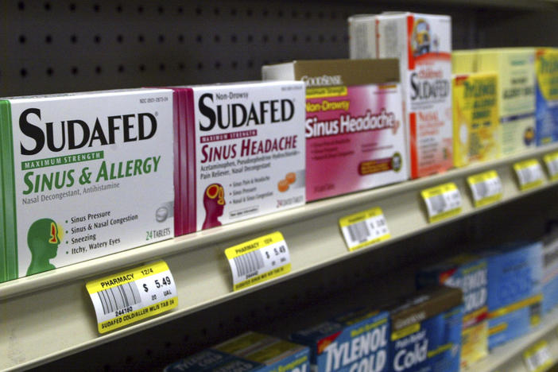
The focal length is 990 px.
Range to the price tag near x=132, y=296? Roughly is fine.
Around 56 centimetres.
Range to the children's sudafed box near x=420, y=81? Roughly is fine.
Around 79 centimetres.
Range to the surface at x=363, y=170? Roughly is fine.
Around 74 centimetres.
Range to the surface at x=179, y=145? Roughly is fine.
Around 60 centimetres.
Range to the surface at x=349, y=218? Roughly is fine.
Around 72 centimetres.
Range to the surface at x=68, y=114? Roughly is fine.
Around 55 centimetres.
